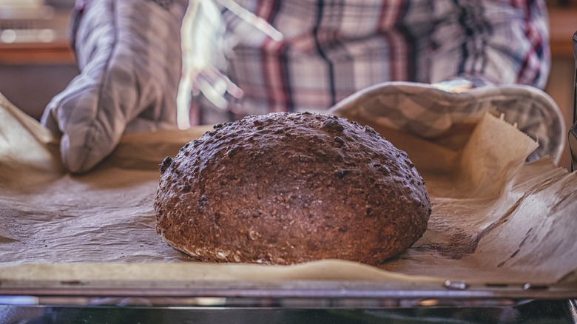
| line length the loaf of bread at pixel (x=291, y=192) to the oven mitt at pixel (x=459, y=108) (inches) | 11 |
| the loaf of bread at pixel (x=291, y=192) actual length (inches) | 9 |
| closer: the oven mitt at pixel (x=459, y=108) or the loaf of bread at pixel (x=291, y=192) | loaf of bread |
